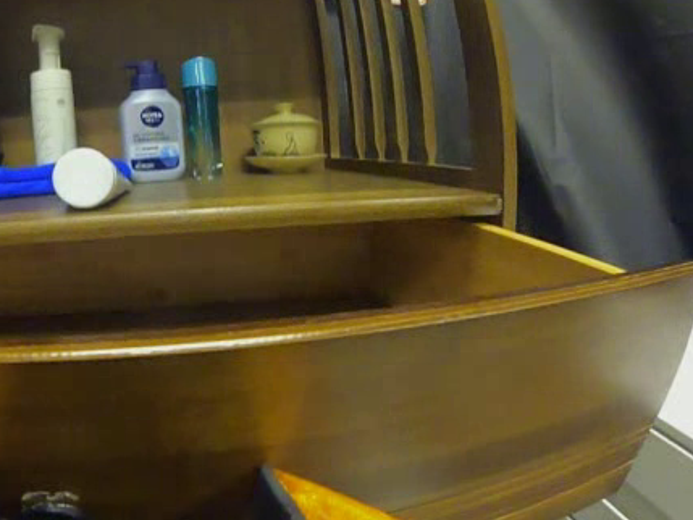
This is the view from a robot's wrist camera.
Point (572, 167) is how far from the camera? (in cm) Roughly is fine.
about 105 cm

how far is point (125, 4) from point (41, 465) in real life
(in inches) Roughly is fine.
about 24 in

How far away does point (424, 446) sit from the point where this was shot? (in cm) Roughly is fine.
about 16 cm

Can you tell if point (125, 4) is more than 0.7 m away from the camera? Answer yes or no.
no

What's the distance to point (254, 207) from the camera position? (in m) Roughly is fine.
about 0.28 m

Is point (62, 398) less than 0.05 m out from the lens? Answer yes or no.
no

